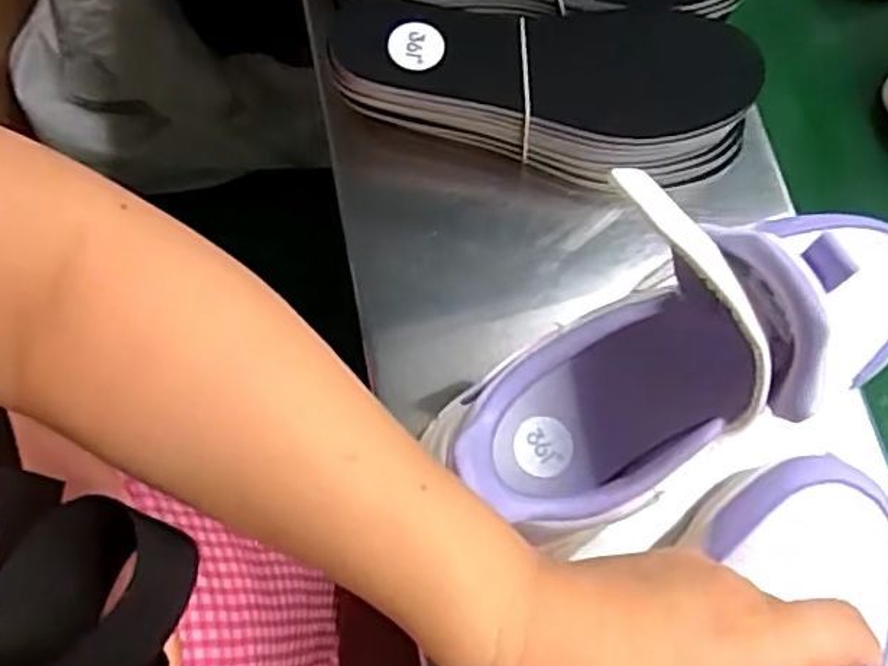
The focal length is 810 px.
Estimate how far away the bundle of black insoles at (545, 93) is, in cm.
41.6
